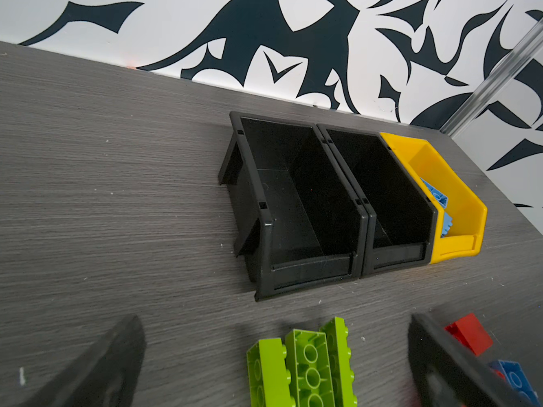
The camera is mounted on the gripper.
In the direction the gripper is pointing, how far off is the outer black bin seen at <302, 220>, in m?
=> about 0.228 m
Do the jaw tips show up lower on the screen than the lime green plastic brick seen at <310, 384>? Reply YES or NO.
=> NO
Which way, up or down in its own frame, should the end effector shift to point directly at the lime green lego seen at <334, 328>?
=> down
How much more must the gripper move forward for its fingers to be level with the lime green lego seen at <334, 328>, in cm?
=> about 9.6 cm
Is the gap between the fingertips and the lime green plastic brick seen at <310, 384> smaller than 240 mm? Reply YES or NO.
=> YES
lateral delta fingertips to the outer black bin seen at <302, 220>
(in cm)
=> right by 4.1 cm
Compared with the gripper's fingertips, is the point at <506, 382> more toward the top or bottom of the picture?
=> bottom
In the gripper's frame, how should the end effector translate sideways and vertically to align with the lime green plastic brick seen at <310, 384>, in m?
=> right by 0.032 m, down by 0.149 m
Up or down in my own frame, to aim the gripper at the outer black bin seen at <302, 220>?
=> down
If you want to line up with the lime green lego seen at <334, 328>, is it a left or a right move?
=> right
